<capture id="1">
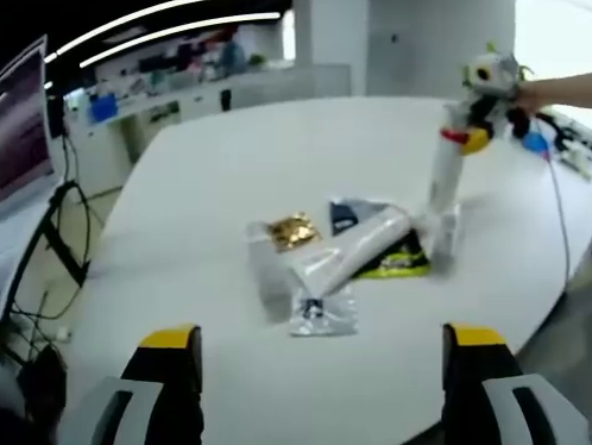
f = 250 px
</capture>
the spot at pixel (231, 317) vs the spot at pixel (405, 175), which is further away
The spot at pixel (405, 175).
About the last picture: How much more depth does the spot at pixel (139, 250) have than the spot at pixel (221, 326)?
Approx. 9.6 cm.
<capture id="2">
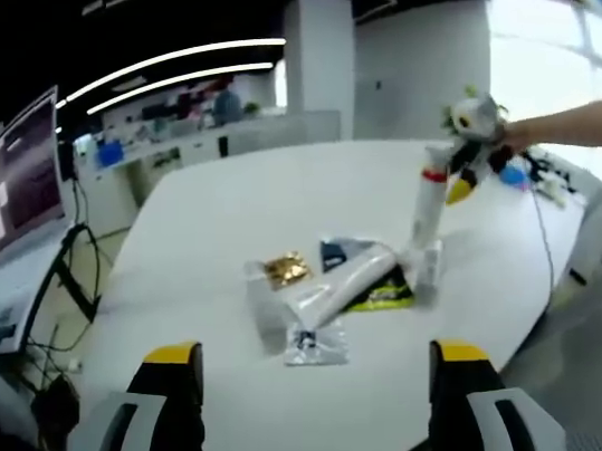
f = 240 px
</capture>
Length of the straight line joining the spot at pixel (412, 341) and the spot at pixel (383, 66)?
Approx. 337.8 cm.
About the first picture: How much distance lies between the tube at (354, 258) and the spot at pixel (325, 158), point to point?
Approx. 31.1 cm.
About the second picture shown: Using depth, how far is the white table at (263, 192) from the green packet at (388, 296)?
Approx. 43.7 cm.
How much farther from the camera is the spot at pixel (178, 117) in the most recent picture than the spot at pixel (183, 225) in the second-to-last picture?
385.2 cm.
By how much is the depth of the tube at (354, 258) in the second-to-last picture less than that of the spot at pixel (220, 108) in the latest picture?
320.3 cm.
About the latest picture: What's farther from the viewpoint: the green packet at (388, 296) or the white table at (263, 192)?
The white table.
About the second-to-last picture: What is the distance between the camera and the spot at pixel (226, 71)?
Approx. 322.0 cm.
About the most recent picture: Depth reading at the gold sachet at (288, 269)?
Approx. 34.3 cm.
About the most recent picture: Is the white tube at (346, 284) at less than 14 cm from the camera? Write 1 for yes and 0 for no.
0
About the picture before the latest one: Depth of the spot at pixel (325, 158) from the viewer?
Approx. 52.7 cm.
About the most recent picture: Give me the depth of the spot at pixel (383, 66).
Approx. 251.8 cm.
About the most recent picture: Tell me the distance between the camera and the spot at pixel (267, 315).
Approx. 23.9 cm.
